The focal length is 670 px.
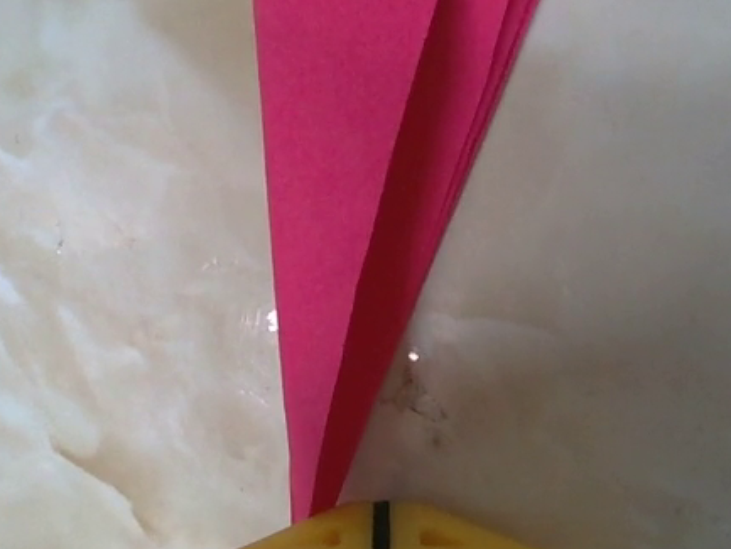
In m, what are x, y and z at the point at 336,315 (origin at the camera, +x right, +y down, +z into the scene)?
(-0.004, 0.005, 0.088)

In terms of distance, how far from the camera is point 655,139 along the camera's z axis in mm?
71

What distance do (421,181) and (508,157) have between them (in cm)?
1.1

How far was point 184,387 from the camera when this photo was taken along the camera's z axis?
4.17 inches

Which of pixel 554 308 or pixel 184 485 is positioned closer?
pixel 554 308

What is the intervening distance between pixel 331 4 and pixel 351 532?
0.06 m

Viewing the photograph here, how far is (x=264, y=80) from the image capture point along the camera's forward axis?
0.09m

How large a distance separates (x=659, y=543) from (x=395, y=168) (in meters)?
0.06

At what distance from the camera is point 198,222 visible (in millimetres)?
99

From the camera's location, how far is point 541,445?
8.2 centimetres

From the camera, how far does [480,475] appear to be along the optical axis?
86 mm

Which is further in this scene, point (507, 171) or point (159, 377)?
point (159, 377)

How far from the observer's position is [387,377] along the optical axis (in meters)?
0.09

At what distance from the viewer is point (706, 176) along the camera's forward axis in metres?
0.07

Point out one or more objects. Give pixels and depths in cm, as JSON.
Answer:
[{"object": "paper", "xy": [346, 125], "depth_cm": 8.4}]

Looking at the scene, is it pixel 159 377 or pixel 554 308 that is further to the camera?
pixel 159 377

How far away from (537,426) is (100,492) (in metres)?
0.08

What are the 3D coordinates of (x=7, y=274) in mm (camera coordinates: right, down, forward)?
(-64, 0, 119)
